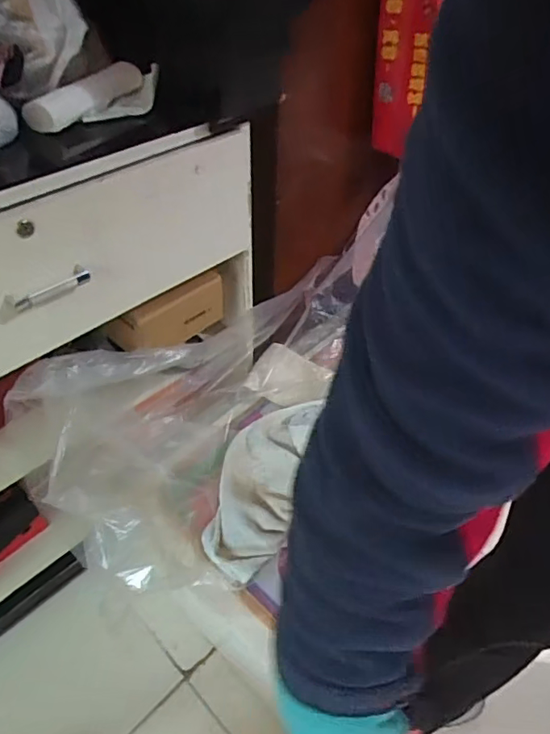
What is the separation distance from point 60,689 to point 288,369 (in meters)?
0.698

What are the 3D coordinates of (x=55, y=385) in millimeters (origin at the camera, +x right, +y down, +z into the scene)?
(-325, 27, 775)

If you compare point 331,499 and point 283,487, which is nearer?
point 331,499

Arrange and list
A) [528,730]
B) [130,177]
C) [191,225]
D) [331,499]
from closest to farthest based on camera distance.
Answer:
[331,499], [130,177], [191,225], [528,730]

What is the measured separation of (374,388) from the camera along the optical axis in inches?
9.11

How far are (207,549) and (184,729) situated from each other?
345 mm

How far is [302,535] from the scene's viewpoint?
31.9 cm

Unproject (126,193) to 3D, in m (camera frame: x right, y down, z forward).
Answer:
(-0.191, -0.222, 0.672)

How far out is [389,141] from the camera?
0.976 metres

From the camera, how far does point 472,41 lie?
0.480ft

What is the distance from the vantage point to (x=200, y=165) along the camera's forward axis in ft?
2.382

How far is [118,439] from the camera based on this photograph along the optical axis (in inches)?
36.22

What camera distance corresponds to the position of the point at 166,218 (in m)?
0.745

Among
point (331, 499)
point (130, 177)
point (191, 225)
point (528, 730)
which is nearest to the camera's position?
point (331, 499)

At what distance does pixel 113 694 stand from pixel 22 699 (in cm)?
15.0

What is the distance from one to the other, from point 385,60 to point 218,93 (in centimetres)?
29.2

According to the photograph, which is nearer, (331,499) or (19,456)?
(331,499)

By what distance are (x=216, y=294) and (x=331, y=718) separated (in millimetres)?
701

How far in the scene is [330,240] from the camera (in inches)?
52.07

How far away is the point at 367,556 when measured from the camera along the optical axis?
28.4cm

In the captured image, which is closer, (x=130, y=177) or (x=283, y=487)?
(x=130, y=177)

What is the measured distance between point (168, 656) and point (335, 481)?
0.863 meters

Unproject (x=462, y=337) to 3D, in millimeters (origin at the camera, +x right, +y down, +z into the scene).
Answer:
(64, -10, 179)
